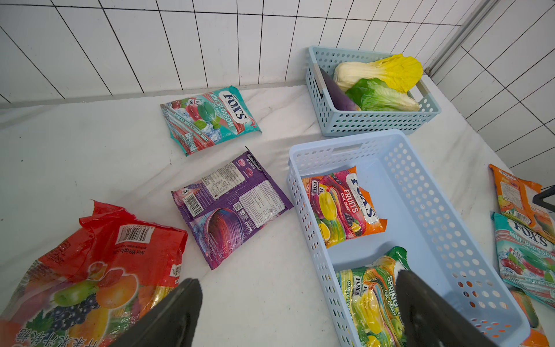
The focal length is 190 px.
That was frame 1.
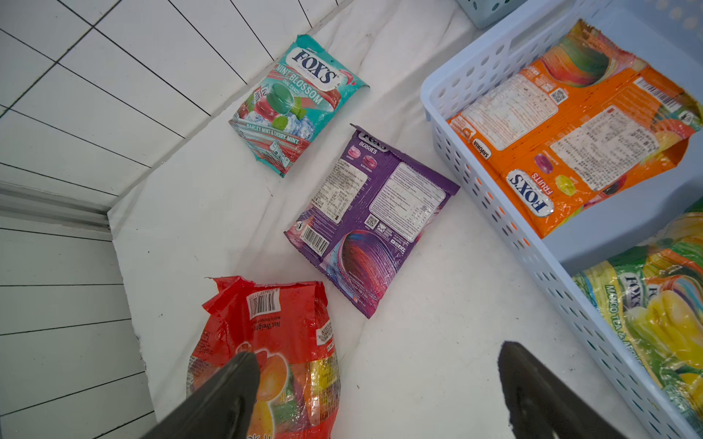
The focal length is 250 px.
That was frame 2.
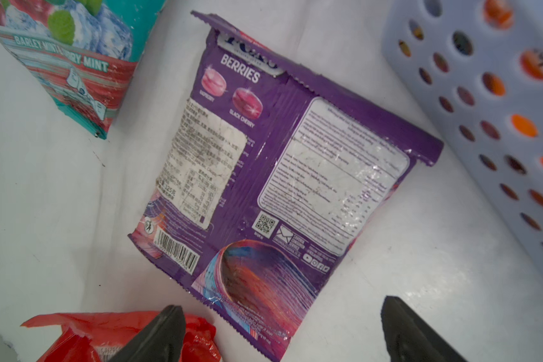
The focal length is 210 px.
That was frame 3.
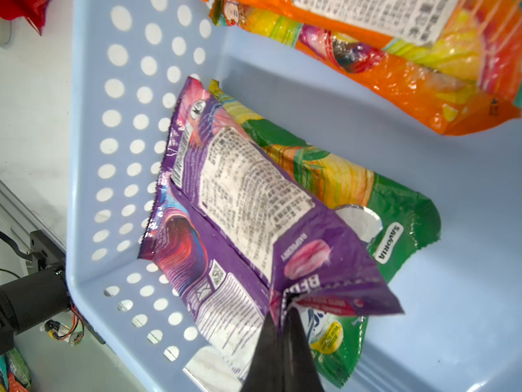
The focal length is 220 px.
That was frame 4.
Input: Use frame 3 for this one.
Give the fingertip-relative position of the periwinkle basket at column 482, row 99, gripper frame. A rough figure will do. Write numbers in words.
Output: three inches right, three inches up and one inch forward
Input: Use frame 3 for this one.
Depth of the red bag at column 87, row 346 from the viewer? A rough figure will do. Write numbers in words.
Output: six inches
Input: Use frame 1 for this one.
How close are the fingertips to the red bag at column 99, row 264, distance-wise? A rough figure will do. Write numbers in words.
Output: ten inches
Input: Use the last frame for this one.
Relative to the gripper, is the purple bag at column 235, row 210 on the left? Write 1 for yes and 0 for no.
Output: 1
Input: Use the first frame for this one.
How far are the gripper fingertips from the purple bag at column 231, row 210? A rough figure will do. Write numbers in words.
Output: nine inches
